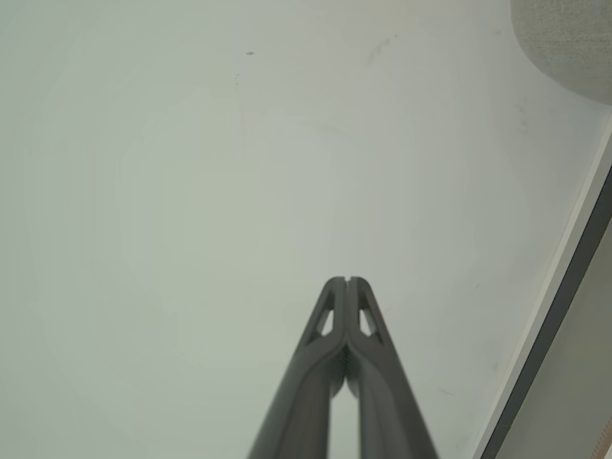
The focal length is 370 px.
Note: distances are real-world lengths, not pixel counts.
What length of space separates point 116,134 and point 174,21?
0.567ft

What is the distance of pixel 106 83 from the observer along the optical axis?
1.717 feet

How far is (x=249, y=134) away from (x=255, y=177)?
62mm

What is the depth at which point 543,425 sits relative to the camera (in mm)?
667

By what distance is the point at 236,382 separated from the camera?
2.460 feet

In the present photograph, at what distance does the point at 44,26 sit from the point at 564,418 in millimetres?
1037

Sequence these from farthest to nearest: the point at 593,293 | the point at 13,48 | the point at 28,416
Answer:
the point at 28,416 > the point at 593,293 > the point at 13,48

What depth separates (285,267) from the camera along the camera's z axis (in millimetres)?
631

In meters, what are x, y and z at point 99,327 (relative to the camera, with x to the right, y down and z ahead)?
(-0.381, 0.182, 0.695)

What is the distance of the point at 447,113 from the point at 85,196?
55.1 cm

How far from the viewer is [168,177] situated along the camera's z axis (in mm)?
574

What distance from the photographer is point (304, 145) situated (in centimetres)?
54.4

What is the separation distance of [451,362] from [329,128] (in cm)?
53.1

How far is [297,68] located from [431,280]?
40.3 cm

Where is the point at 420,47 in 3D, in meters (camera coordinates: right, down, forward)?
(0.150, -0.240, 0.483)

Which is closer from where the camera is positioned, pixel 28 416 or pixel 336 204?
pixel 336 204

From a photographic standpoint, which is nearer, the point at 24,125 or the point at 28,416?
the point at 24,125

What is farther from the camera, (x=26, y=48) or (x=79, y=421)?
(x=79, y=421)

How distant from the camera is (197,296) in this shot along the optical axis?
66.2 cm

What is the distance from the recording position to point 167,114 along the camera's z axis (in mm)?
537

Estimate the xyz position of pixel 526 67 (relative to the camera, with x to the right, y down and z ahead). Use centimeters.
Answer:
(30.3, -22.6, 48.2)

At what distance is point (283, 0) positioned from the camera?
0.473 m

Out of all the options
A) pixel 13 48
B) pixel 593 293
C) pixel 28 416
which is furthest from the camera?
pixel 28 416
